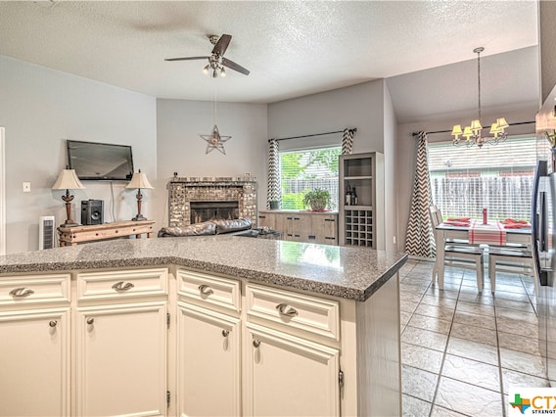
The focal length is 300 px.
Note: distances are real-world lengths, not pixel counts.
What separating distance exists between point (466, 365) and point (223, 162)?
197 inches

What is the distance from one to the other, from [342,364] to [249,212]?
502 centimetres

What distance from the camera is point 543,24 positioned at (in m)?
2.09

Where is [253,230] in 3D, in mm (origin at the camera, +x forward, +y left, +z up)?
(4005, 324, -289)

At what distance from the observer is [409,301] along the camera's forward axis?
3.42 m

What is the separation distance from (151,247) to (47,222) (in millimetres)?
3220

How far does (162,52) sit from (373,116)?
129 inches

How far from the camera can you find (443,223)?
160 inches

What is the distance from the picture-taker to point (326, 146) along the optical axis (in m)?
5.56

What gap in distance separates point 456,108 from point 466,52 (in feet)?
4.63

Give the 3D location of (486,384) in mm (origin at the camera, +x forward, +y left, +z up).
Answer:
(1925, -1328, -1120)

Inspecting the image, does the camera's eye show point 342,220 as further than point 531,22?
Yes

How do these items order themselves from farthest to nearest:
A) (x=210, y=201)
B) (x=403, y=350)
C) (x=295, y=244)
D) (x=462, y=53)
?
(x=210, y=201)
(x=462, y=53)
(x=403, y=350)
(x=295, y=244)

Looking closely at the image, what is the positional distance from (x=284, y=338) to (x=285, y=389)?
0.20 m

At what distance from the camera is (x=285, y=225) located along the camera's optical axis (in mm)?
5495

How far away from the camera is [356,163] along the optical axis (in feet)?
16.5

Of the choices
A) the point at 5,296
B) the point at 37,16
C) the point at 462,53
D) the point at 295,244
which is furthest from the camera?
the point at 462,53

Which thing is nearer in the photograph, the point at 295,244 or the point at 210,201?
the point at 295,244

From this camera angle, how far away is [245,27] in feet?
10.9

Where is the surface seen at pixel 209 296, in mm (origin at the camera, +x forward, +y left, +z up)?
(1411, 313, -404)

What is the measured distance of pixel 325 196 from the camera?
5267 mm

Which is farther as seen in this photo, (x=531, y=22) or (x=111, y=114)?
(x=111, y=114)

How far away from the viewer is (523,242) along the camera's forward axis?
10.8 feet
